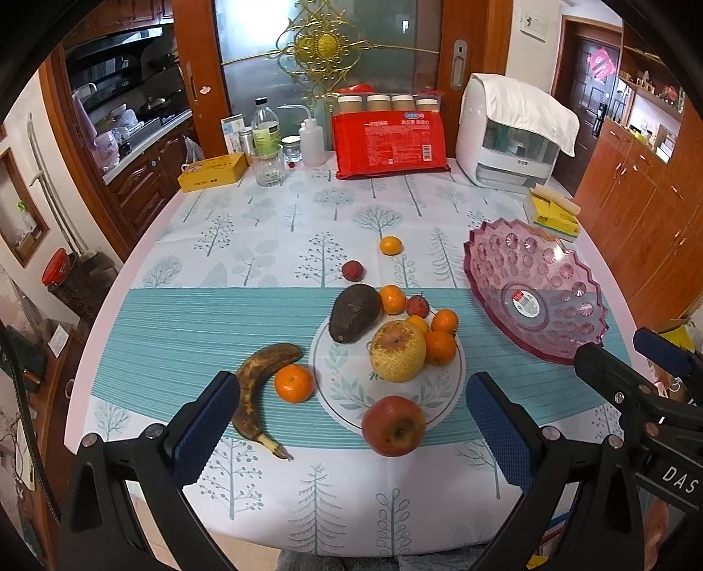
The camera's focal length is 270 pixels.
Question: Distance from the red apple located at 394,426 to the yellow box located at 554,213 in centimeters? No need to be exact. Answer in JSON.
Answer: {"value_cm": 56}

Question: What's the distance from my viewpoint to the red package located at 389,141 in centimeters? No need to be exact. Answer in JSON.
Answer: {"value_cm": 54}

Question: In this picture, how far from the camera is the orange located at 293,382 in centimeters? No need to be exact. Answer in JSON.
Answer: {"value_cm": 28}

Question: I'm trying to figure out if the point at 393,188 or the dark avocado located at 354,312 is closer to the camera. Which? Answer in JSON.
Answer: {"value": "dark avocado located at 354,312"}

